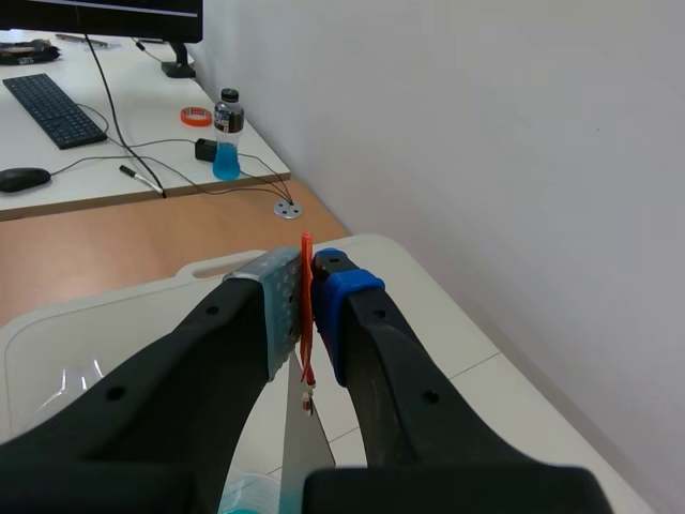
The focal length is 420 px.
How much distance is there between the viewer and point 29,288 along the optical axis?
717 millimetres

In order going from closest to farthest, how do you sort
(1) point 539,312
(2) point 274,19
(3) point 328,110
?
(1) point 539,312 < (3) point 328,110 < (2) point 274,19

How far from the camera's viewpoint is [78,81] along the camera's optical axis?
1.270 metres

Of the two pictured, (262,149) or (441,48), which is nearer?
(441,48)

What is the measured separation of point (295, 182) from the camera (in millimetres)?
1144

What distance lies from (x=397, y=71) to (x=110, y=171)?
702 millimetres

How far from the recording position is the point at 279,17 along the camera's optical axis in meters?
1.065

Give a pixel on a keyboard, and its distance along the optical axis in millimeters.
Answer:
(54,107), 1109 millimeters

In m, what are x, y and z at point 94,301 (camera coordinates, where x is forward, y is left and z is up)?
(0.473, 0.290, -0.054)

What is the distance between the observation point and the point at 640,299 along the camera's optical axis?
0.537 meters

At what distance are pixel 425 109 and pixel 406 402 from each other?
29.77 inches

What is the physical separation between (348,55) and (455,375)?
0.693m

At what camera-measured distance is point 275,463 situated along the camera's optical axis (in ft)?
1.306

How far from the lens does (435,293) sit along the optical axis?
618mm

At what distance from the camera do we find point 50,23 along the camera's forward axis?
1.084m

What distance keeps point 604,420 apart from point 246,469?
0.526 meters

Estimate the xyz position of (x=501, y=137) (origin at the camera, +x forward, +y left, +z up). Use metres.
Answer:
(0.644, -0.236, 0.180)

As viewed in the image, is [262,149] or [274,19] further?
[262,149]
